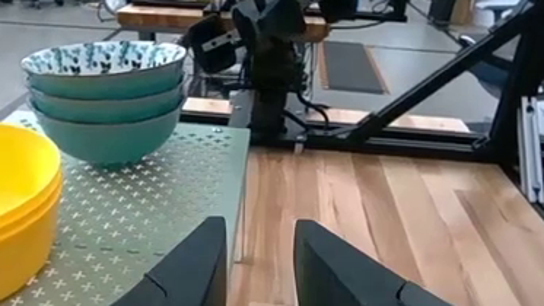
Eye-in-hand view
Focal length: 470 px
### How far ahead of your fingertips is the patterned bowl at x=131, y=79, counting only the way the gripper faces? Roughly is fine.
22 centimeters

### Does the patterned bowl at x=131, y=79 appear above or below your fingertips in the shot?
Above

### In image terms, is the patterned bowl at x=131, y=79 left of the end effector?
Yep

